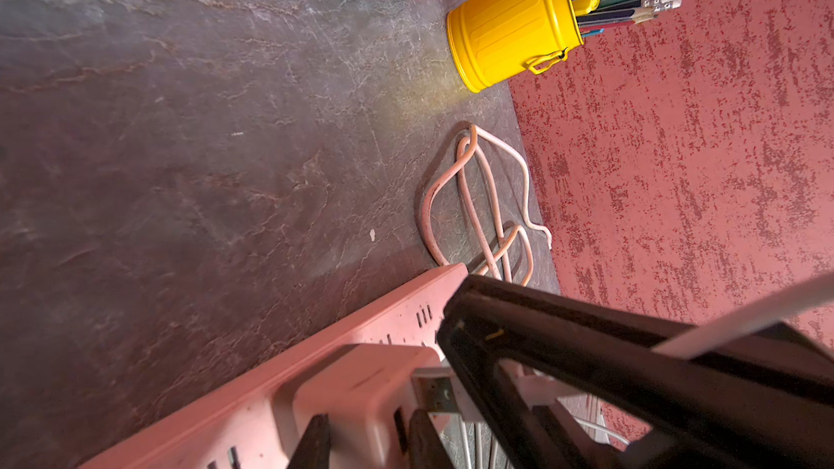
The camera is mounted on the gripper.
Tallying items from right to left across the image, does the charger adapter located at (349, 391) get tallied before the pink power strip located at (203, 434)? Yes
A curtain drawn across the picture starting from the right side would cover which first, the charger adapter located at (349, 391) or the pink power strip located at (203, 434)? The charger adapter
